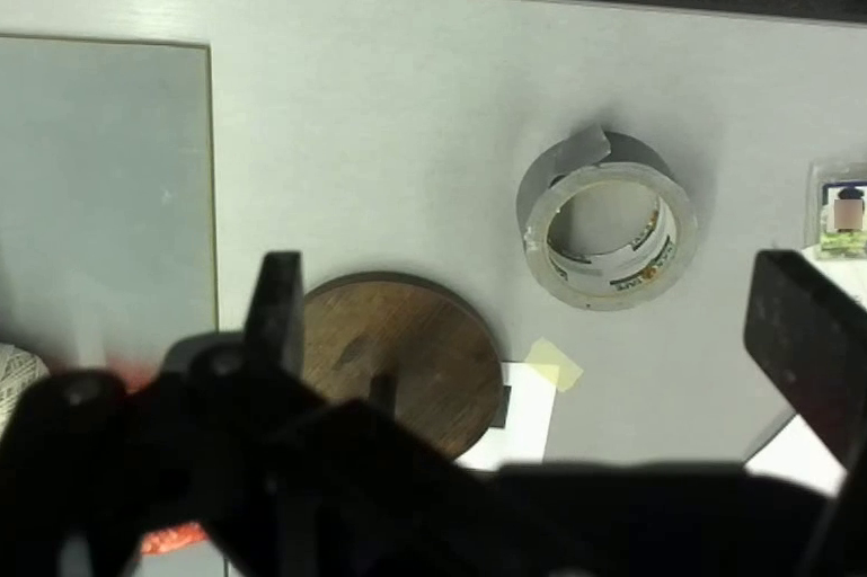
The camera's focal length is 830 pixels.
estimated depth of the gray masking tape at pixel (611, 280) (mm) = 522
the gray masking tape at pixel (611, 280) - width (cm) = 10
